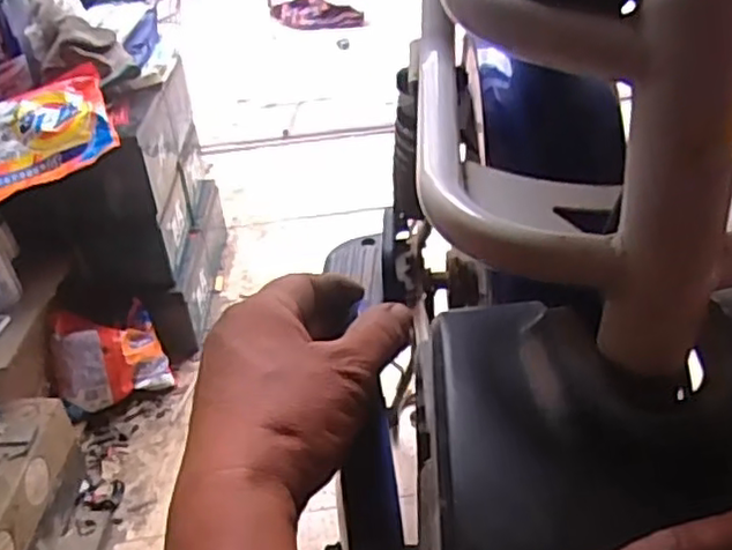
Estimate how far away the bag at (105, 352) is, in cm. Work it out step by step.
Opposite edges: (53, 368), (156, 334)
Physical size ≈ 12.9 cm
Size in the image = √((156 − 53)² + (368 − 334)²) = 108 px
Focal length ≈ 740 px
Distance from the camera = focal length × physical size ÷ size in the image = 740 × 12.9 ÷ 108 = 88.4 cm
